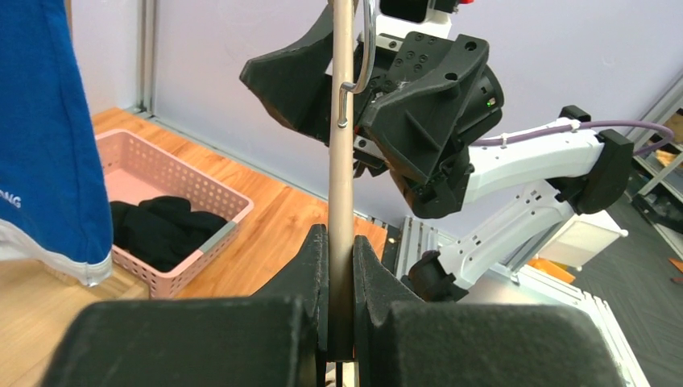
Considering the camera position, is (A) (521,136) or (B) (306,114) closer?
(B) (306,114)

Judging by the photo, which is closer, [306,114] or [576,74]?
[306,114]

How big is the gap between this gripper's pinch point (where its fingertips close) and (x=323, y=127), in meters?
0.13

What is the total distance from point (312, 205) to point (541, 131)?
50.3 centimetres

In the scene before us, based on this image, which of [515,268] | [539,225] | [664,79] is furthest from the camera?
[515,268]

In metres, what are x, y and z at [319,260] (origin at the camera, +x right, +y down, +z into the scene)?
(-0.009, 0.020, 0.107)

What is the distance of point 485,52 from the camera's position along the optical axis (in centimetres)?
21.9

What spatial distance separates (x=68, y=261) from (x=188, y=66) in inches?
29.48

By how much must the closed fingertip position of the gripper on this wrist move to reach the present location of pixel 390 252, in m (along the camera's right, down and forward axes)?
(0.097, 0.107, 0.638)

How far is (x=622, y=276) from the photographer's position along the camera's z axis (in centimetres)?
273.2

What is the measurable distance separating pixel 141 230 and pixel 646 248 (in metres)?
4.28

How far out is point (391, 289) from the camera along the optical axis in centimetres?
8.6

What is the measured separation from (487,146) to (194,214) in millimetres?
457

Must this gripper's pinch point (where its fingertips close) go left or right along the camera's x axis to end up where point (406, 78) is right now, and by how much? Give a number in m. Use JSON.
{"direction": "right", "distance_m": 0.042}

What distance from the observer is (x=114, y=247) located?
0.45m

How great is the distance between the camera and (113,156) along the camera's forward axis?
2.073 feet

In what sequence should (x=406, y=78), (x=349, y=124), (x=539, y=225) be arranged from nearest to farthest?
1. (x=349, y=124)
2. (x=406, y=78)
3. (x=539, y=225)

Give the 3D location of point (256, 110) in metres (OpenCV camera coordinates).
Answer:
(-0.220, -0.208, 0.840)

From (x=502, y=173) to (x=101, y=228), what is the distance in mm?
369

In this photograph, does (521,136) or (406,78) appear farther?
(521,136)

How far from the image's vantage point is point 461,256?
1.726ft

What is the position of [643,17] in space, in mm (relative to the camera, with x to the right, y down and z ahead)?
(498, -302, 578)

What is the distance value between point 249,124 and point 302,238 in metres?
0.34

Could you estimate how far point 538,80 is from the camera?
66.0cm

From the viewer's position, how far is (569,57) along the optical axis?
62.9 centimetres

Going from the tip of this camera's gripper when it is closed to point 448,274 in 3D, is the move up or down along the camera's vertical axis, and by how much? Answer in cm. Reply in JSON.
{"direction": "down", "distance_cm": 10.0}

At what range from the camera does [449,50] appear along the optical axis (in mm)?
237
